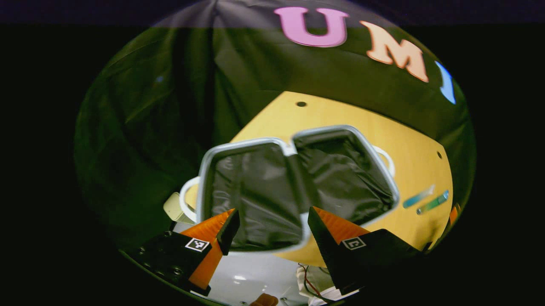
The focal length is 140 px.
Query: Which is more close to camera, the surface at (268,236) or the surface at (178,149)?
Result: The surface at (268,236)
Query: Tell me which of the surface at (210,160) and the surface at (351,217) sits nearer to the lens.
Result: The surface at (351,217)
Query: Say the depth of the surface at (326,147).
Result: Approx. 15.0 inches
